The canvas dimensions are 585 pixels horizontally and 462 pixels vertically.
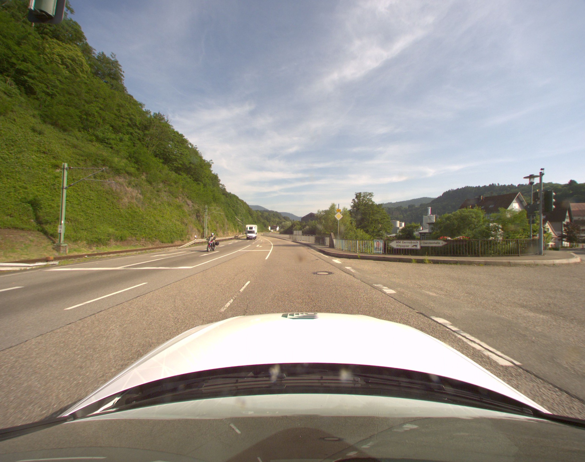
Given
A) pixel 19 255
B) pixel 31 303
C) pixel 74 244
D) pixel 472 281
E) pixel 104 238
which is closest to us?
pixel 31 303

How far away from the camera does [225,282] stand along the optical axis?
7057 mm

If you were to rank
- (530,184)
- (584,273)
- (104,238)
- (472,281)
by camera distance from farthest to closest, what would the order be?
(104,238) → (530,184) → (584,273) → (472,281)

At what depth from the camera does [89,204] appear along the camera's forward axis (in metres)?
26.4

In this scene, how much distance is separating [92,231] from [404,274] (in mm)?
29827

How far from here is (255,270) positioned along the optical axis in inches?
377

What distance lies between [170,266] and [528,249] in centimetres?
1917

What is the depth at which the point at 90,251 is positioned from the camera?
69.8ft

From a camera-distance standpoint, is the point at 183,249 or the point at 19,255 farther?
the point at 183,249

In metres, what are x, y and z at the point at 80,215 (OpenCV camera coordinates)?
(-23.92, -1.51, 24.22)

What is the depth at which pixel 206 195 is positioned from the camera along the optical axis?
65645 mm

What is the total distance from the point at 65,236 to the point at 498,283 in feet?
101

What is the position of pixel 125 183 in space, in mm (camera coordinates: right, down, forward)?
(-26616, -7158, 34067)

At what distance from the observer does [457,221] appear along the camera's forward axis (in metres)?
49.9

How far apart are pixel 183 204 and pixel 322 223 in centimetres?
3462

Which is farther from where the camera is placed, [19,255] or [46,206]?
[46,206]

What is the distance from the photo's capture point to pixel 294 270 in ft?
30.6

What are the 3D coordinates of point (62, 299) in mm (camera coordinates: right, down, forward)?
(-5811, 1703, 5432)

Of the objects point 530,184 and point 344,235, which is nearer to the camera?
point 530,184

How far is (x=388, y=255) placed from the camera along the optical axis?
1278cm

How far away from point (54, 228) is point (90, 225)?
12.5 feet

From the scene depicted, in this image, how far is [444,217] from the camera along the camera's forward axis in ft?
195

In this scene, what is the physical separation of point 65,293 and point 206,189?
62620 mm
